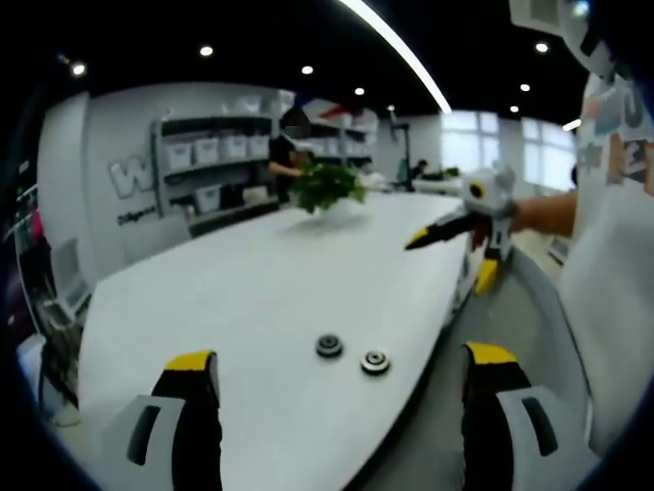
Can you tell me whether the spot at x=240, y=174 or the spot at x=421, y=146 is closer to the camera? Use a full sentence. Answer: Comparing the spot at x=240, y=174 with the spot at x=421, y=146, the nearer to the camera is the spot at x=240, y=174.
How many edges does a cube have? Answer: A cube has 12 edges.
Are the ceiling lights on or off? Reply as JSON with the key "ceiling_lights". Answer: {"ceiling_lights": "on"}
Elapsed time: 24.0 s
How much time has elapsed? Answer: 24.0 s
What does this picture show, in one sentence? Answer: A wide-angle view from a gripper with yellow-tipped fingers shows a white table with two small round objects and a leafy green plant, with people and storage shelves around the room.
Tell me the distance between the camera and the shelf bins at pixel x=203, y=153. Use a full sentence. Answer: Relative to the camera, the shelf bins at pixel x=203, y=153 sit at a depth of 177 cm.
